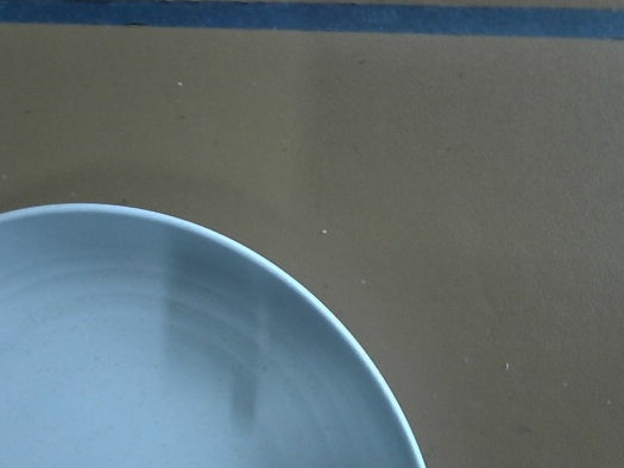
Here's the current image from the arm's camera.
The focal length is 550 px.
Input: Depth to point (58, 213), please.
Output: About 18.0 centimetres
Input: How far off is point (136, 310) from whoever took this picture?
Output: About 19.8 centimetres
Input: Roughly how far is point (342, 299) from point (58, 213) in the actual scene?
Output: About 9.9 centimetres
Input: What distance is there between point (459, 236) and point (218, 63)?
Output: About 10.6 centimetres
